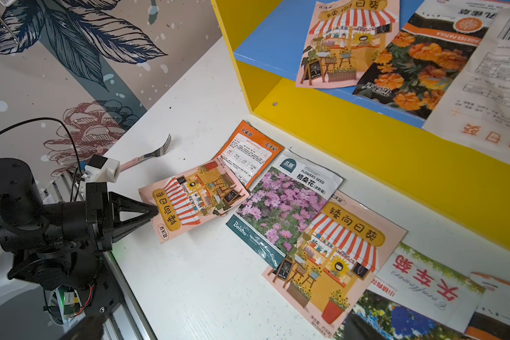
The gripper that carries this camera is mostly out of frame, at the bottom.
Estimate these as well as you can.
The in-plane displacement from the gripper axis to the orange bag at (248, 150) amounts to 5 centimetres to the right and 7 centimetres down.
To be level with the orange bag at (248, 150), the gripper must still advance 40 centimetres.
